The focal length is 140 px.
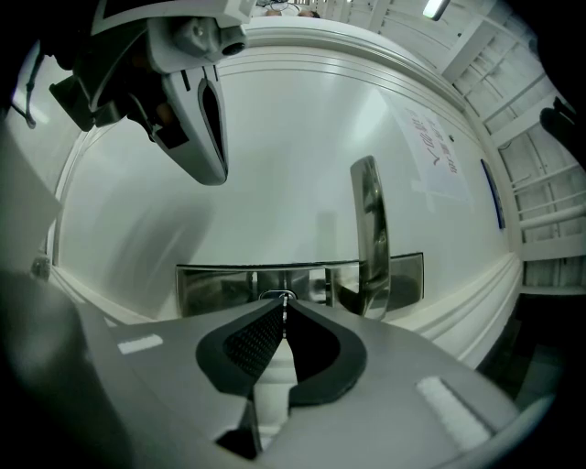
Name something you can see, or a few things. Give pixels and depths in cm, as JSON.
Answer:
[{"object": "lock", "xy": [220, 286], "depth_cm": 12.9}]

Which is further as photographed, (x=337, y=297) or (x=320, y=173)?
(x=320, y=173)

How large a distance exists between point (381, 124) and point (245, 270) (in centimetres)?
32.9

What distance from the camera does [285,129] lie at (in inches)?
6.96

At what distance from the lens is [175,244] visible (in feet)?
0.463

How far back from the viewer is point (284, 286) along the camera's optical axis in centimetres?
13.0

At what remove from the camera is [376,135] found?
0.186m

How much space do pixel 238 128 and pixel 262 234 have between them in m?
0.170

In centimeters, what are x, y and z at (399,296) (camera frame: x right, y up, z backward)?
(13.5, -8.1, -13.7)

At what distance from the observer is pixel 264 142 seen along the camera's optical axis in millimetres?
171

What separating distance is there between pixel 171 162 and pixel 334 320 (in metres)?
0.278

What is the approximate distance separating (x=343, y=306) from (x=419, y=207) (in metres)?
0.190

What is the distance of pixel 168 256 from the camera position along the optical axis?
137mm

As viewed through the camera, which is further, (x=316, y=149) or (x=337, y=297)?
(x=316, y=149)

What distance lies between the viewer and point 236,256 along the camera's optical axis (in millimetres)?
144

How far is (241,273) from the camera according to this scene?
0.434 ft

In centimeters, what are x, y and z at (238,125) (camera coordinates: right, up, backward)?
(-8.3, 16.6, -17.6)

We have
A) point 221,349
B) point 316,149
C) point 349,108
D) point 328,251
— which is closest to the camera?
point 221,349
